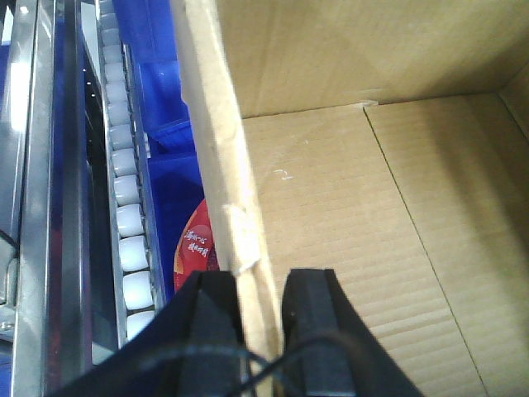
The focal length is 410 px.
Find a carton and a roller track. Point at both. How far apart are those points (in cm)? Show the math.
Carton: at (347, 249), depth ≈ 31.2 cm
Roller track: at (128, 215), depth ≈ 43.1 cm
Offset across the image ≈ 20.4 cm
Depth offset = 43.1 - 31.2 = 11.9 cm
Straight-line distance = √(offset across the image² + depth offset²) = √(20.4² + 11.9²) = 23.6 cm
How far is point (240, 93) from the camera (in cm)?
31.1
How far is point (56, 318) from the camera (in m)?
0.361
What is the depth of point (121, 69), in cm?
58.4
